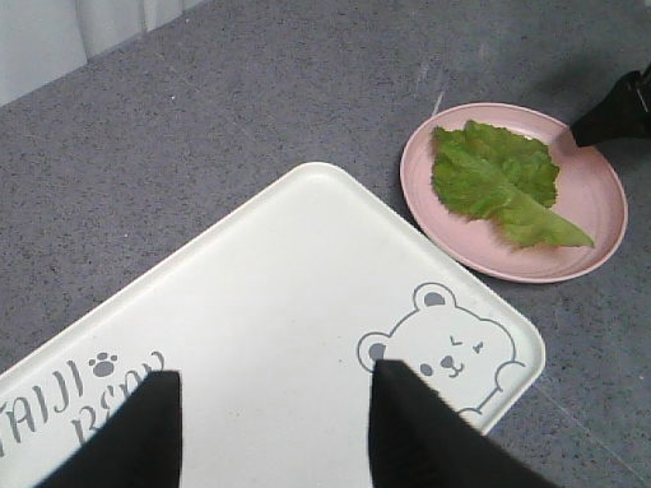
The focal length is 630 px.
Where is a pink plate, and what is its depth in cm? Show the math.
Location: (590, 201)
Edges: (403, 156), (624, 230)
Apparent span = √((624 − 403)² + (230 − 156)²) = 233 px
Real span ≈ 19.5 cm
Depth = focal length × real span ÷ apparent span = 630 × 19.5 ÷ 233 = 52.7 cm
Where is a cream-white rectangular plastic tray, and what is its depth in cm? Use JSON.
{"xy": [274, 312], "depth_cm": 50.3}
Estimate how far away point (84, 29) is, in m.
0.643
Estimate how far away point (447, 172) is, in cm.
57.6
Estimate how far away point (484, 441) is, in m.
0.089
